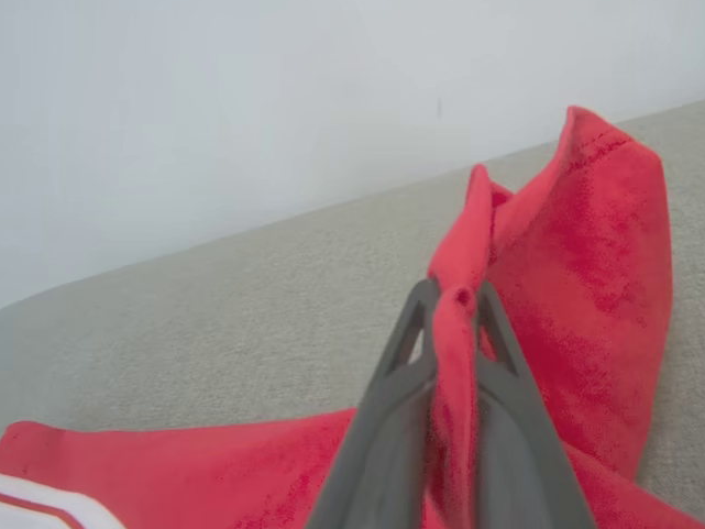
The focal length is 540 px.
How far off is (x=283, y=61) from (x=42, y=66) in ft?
0.895

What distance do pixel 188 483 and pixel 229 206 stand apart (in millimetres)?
480

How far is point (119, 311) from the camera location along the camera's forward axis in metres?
0.462

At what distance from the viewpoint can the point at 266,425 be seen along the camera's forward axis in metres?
0.253

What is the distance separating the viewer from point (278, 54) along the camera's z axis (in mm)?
553

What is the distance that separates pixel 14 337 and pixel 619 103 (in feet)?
1.937

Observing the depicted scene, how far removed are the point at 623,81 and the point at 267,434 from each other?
43.4 centimetres

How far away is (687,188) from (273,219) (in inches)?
19.80

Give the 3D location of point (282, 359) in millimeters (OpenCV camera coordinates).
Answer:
(-36, 50, 300)

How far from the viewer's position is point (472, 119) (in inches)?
20.79

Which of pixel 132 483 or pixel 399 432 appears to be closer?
pixel 399 432

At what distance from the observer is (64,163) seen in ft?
2.351

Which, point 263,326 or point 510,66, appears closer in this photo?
point 263,326

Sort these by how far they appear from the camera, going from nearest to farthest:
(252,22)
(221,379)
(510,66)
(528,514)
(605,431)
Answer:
(528,514), (605,431), (221,379), (510,66), (252,22)

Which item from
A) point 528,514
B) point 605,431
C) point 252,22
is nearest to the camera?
point 528,514

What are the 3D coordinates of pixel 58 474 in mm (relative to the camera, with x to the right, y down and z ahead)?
(-141, 103, 290)

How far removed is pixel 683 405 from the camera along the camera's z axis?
164 millimetres

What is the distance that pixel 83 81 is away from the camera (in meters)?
0.641

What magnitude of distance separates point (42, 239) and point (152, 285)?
0.412 m

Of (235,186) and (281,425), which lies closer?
(281,425)

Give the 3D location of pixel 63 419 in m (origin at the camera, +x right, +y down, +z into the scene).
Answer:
(-0.172, 0.094, 0.362)

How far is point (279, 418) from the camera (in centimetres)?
26.2

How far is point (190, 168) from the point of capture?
0.667m
